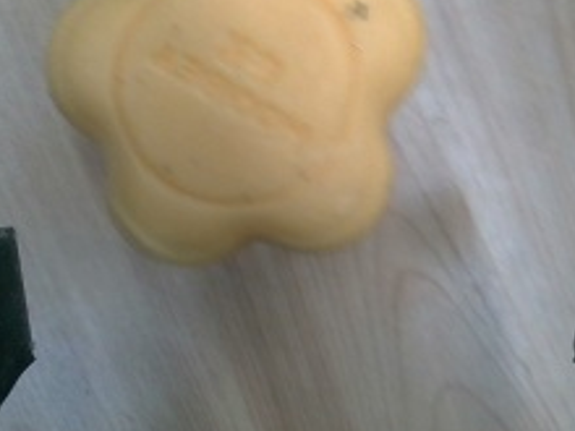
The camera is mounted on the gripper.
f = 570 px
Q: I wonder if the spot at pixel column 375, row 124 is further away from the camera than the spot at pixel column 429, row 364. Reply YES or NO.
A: NO.
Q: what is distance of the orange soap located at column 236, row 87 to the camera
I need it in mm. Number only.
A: 88
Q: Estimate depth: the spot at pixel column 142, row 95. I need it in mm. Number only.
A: 88
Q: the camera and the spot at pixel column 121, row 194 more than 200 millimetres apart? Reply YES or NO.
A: NO.
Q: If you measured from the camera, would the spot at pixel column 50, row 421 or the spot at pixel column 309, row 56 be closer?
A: spot at pixel column 309, row 56
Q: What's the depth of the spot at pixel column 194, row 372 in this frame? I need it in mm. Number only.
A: 131
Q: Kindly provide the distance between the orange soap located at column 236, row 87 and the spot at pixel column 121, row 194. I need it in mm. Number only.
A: 26
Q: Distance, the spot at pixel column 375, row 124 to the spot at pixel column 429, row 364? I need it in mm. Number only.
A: 66
